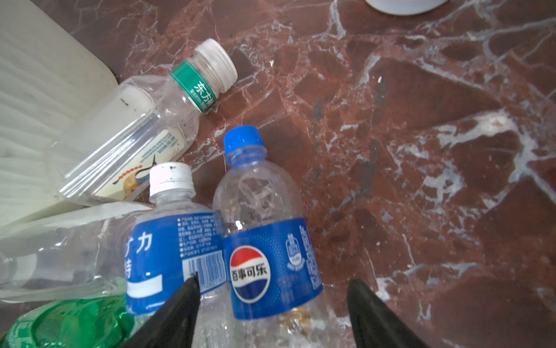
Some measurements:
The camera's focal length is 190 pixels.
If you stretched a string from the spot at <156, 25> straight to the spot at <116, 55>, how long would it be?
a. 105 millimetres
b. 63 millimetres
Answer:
b. 63 millimetres
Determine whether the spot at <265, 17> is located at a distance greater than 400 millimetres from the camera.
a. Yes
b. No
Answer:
b. No
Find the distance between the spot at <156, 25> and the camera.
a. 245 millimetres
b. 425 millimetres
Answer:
a. 245 millimetres
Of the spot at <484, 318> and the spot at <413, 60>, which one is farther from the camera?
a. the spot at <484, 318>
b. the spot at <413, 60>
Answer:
b. the spot at <413, 60>
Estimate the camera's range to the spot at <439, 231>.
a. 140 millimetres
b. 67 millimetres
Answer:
a. 140 millimetres
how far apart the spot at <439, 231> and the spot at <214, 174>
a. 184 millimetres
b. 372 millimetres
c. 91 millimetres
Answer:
a. 184 millimetres
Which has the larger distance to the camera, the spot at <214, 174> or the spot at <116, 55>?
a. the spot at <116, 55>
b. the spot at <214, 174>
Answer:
a. the spot at <116, 55>
